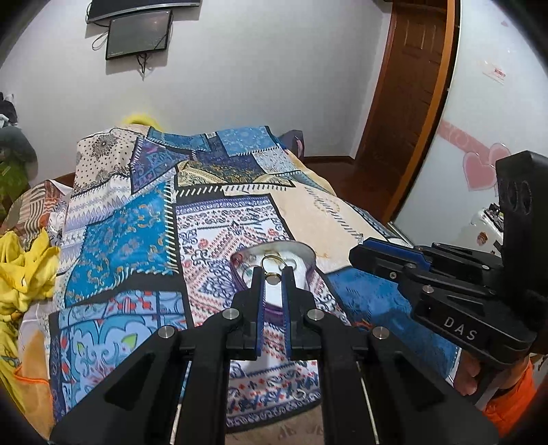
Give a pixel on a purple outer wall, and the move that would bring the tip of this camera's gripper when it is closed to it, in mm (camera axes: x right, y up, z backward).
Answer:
(274, 314), offset (0, -59, -64)

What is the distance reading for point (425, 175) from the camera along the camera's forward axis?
3.146 ft

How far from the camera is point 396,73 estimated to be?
4.463 feet

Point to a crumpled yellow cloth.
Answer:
(23, 270)

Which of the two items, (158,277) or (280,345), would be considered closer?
(280,345)

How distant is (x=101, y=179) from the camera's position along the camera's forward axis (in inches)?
15.83

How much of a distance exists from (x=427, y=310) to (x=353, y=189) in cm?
193.2

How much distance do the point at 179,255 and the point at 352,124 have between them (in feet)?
7.302

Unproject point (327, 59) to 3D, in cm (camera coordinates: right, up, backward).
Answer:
(44.8, 135.4, -134.3)

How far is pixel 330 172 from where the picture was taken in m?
2.025

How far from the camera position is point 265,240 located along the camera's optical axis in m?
0.316

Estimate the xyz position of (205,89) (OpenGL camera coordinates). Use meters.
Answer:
(-0.460, 0.880, -1.161)

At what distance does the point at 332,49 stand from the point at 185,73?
3.957 feet

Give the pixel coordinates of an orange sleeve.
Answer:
[511,400]

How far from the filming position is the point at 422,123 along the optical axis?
4.174 feet

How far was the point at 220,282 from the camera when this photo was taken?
0.235 metres

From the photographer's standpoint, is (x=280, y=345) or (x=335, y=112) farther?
(x=335, y=112)

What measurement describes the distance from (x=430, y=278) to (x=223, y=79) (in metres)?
1.525

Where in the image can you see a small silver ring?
(301, 394)

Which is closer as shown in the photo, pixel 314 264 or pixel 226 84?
pixel 314 264

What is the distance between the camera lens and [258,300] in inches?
3.53
